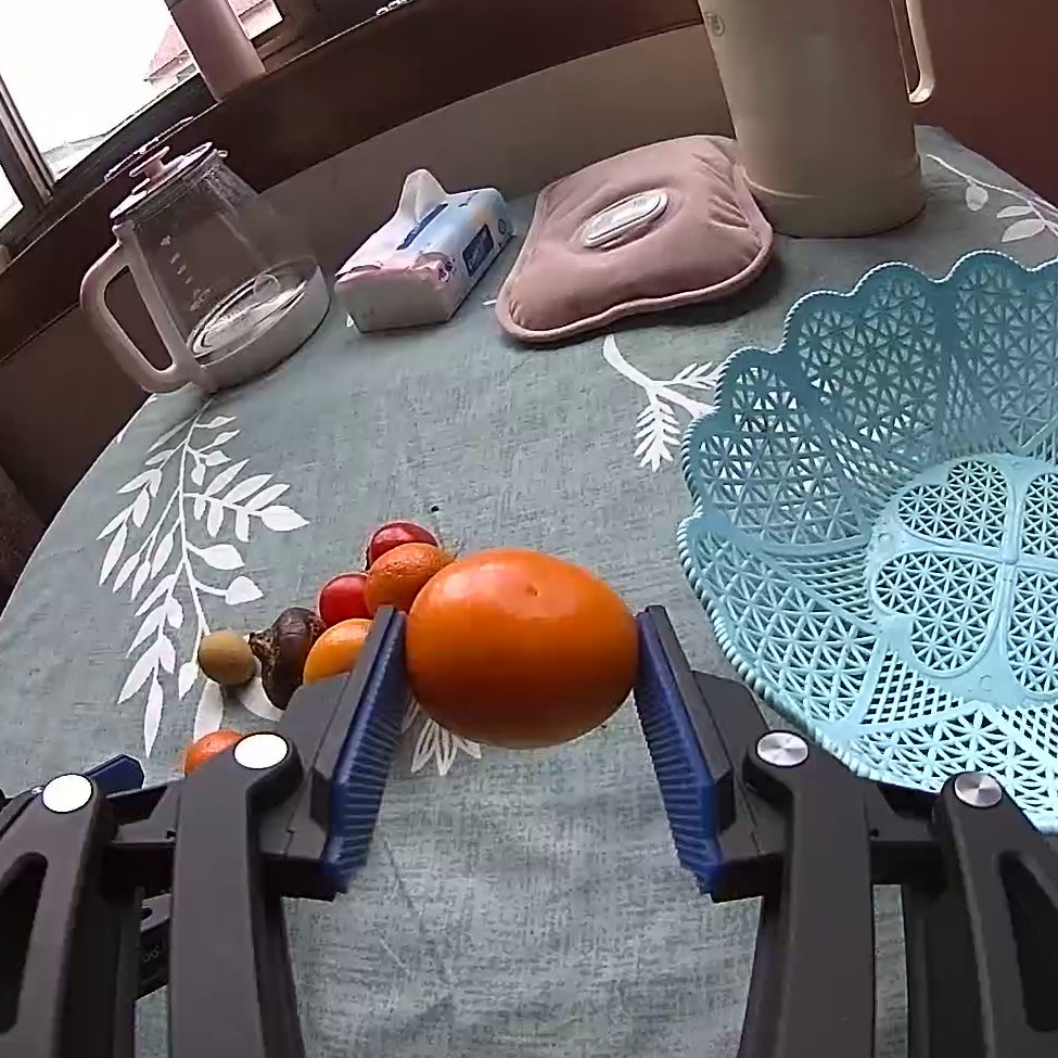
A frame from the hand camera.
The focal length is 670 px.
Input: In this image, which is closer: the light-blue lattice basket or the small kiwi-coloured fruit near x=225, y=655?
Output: light-blue lattice basket
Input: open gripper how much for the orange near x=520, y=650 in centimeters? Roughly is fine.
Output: 4
